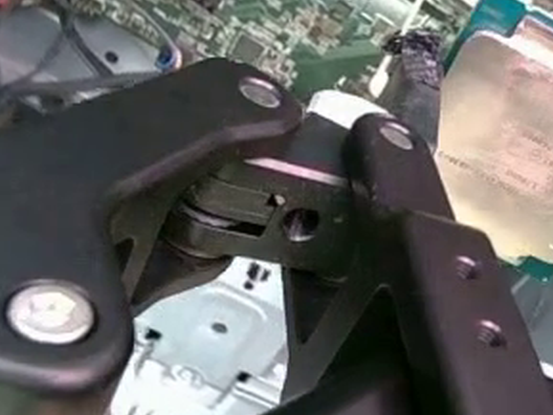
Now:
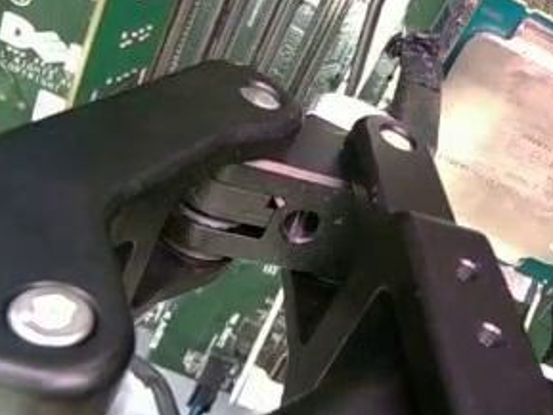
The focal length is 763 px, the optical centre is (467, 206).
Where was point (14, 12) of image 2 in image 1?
out of view
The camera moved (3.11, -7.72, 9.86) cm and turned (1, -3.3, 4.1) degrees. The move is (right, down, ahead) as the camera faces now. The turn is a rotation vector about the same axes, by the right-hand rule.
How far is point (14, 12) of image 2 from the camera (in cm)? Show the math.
Same point in image 1: out of view, so can't triangulate
Depth by eye ≈ 17.3 cm
